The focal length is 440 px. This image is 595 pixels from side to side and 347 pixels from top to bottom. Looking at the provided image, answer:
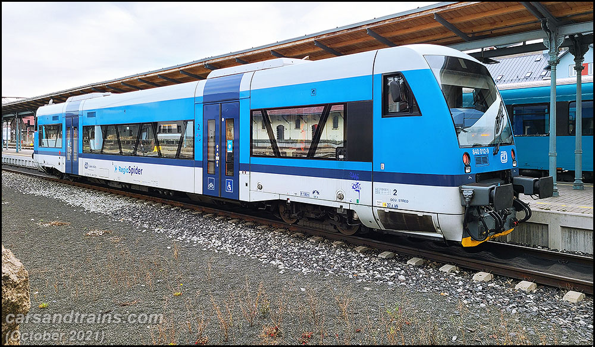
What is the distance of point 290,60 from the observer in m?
8.92

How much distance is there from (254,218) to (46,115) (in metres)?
13.4

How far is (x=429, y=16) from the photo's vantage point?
9.15 m

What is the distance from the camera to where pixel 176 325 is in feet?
14.9

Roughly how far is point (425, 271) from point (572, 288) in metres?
1.82

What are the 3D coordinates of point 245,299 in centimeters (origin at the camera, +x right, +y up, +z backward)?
(-63, -153, -530)

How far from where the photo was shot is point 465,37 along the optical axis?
33.0ft

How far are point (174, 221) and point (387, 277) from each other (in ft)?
18.4

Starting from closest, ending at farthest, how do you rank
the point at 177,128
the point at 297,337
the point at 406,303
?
1. the point at 297,337
2. the point at 406,303
3. the point at 177,128

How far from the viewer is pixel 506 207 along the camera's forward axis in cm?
647

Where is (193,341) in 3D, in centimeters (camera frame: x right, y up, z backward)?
(-100, -161, -419)

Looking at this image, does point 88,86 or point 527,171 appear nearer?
point 527,171

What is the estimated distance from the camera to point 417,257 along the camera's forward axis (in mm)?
6977

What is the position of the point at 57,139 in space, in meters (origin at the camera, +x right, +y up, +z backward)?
(-9.58, 1.35, -17.41)

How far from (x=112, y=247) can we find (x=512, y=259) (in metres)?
6.71

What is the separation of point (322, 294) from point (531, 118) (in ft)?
39.5

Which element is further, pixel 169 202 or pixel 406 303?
pixel 169 202

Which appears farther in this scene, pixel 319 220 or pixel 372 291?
pixel 319 220

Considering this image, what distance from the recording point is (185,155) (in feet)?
35.9

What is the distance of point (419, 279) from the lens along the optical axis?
241 inches

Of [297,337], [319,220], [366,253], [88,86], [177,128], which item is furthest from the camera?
[88,86]

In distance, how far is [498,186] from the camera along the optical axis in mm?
6188

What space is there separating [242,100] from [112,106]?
6.65m
